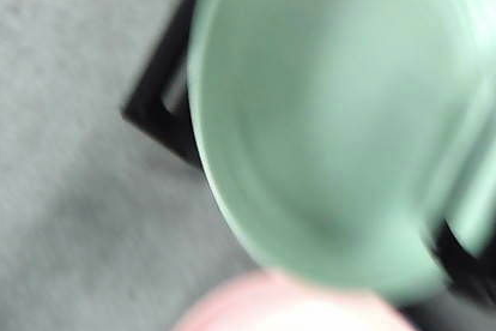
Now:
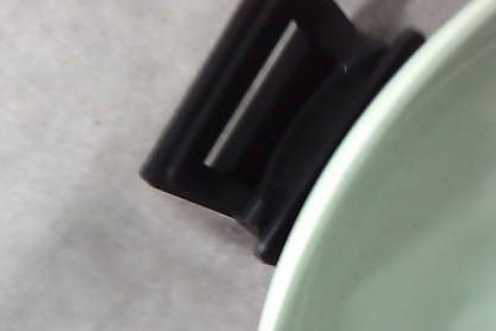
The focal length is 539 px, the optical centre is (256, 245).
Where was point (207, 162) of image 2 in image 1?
[167, 107]
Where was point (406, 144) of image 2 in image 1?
[258, 0]
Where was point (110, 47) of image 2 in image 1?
[90, 72]
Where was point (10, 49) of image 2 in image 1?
[9, 89]
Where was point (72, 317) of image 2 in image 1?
[67, 267]
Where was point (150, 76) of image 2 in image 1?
[121, 85]
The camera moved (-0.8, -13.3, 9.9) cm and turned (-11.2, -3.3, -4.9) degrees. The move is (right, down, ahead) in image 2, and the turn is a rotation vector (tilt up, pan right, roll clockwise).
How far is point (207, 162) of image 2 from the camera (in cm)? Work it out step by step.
Same point in image 1: (167, 107)
Lens distortion: small
With the camera's turn undone = (167, 107) rotated by (11.2, 3.3, 4.9) degrees = (211, -18)
Disparity in y = -18 − 162 = -180 px
Pixels from centre = -18 − 245 = -263 px
Depth = (focal length × move down − pixels from centre × move ahead) ÷ disparity = (539 × (-13.3) − (-263) × 9.9) ÷ (-180) = (-7168.7 − (-2603.7)) ÷ (-180) = -4565 ÷ (-180) = 25.4 cm
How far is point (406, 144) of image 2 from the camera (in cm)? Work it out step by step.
Same point in image 1: (258, 0)
Lens distortion: small
With the camera's turn undone = (258, 0) rotated by (11.2, 3.3, 4.9) degrees = (320, -140)
Disparity in y = -140 − 144 = -284 px
Pixels from centre = -140 − 245 = -385 px
Depth = (focal length × move down − pixels from centre × move ahead) ÷ disparity = (539 × (-13.3) − (-385) × 9.9) ÷ (-284) = (-7168.7 − (-3811.5)) ÷ (-284) = -3357.2 ÷ (-284) = 11.8 cm
